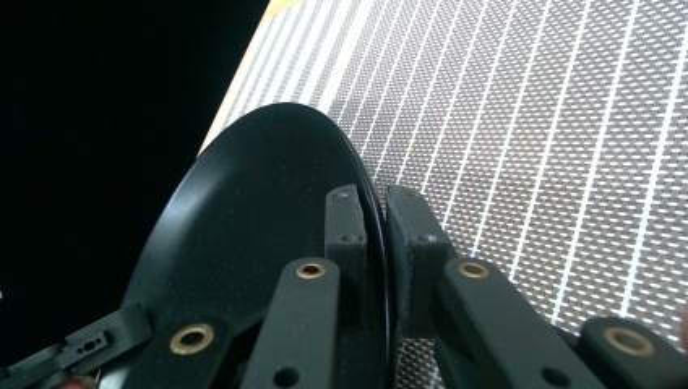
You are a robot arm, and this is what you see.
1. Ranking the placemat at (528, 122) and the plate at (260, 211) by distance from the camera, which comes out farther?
the plate
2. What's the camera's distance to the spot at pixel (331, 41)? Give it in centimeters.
21.9 centimeters
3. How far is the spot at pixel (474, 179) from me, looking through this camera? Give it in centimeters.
11.7 centimeters
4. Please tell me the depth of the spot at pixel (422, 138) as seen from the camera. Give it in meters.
0.138 meters
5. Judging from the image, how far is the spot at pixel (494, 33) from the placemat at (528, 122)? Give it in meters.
0.045 meters
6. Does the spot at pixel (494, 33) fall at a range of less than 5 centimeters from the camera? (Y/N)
N
